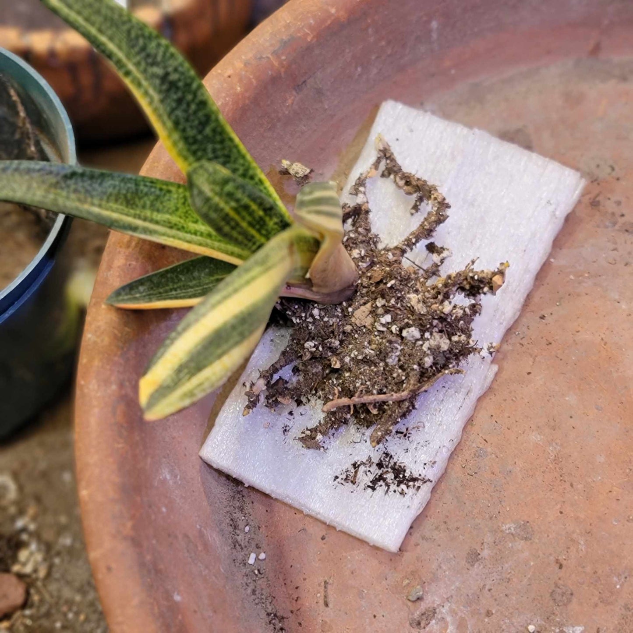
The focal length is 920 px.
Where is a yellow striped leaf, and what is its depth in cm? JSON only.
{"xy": [218, 331], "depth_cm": 23.8}
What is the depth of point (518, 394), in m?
0.32
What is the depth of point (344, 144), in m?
0.34
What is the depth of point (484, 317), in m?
0.32
